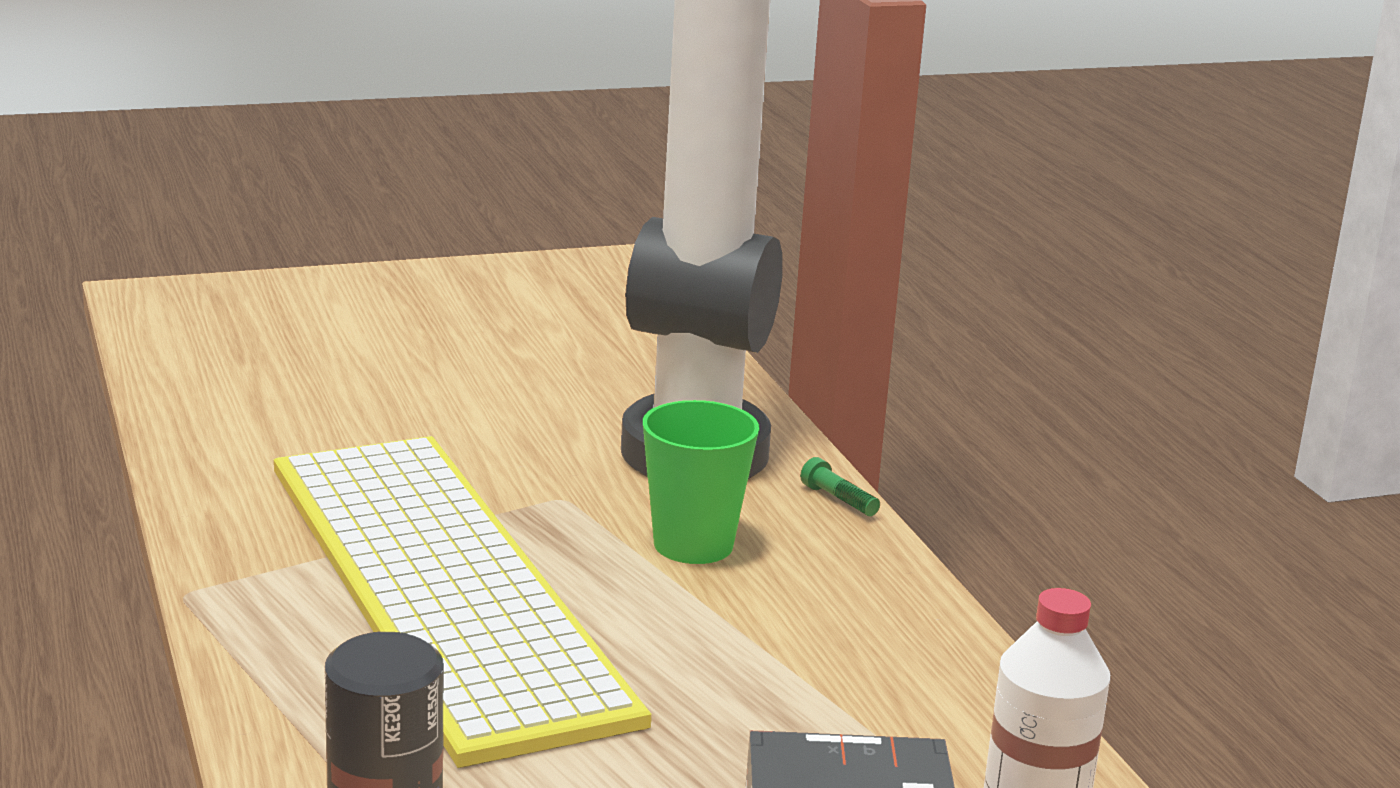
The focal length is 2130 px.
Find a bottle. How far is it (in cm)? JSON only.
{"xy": [1049, 701], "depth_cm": 122.4}
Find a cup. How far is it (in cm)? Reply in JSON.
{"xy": [697, 477], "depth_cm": 152.4}
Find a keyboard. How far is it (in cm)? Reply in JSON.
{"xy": [460, 599], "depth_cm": 146.2}
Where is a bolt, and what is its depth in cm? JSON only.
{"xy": [837, 486], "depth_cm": 165.7}
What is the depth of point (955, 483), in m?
3.792
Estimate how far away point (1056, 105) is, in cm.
608.4
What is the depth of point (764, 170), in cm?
538.3
